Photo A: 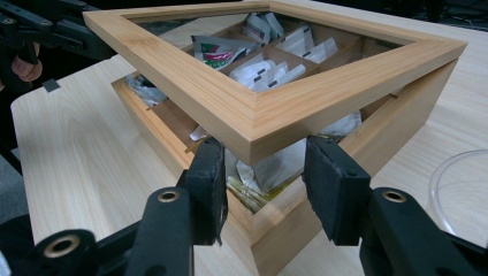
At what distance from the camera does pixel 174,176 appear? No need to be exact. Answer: 25 centimetres.
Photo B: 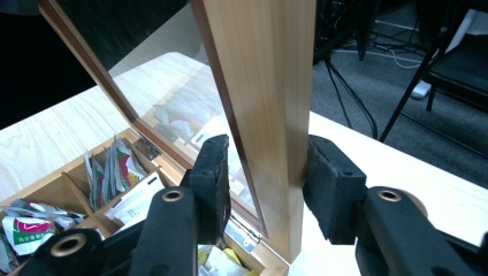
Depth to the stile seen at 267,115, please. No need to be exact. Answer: 7 centimetres.
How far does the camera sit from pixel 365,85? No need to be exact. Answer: 153 centimetres.
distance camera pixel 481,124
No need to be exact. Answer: 123 centimetres.
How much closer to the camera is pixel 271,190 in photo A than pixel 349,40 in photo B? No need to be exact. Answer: 177 centimetres.
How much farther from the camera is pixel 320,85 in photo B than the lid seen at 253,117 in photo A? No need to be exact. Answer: 147 centimetres.
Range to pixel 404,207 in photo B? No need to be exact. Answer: 6 centimetres.
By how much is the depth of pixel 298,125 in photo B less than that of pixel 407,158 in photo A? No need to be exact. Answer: 16 centimetres.
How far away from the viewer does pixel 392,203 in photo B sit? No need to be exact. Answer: 6 centimetres.
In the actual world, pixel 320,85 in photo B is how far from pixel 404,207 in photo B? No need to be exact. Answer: 159 centimetres.
